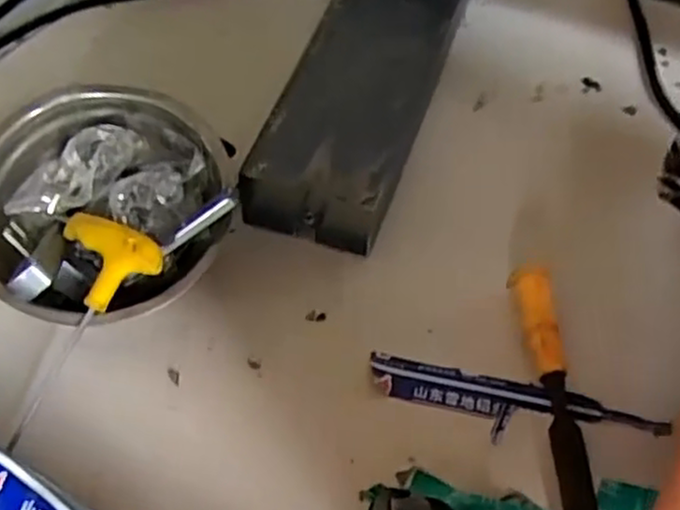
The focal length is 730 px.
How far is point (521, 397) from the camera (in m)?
0.471
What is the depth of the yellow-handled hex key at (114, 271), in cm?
48.7
